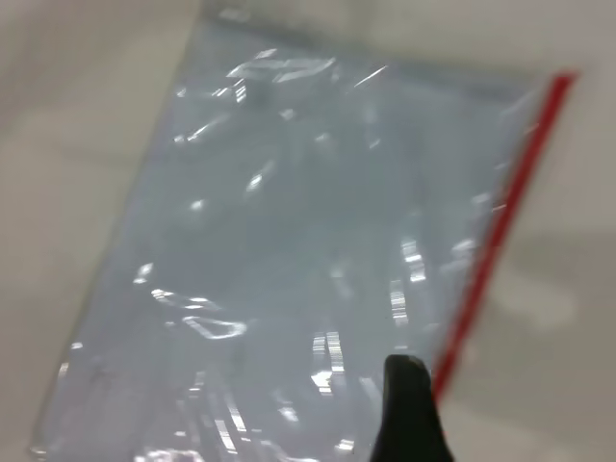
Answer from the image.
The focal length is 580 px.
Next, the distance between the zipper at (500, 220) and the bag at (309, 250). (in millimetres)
108
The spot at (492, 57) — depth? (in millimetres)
321
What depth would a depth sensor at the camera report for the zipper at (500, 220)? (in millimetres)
317
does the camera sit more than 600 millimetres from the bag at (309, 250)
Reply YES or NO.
NO
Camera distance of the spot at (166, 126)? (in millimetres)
383
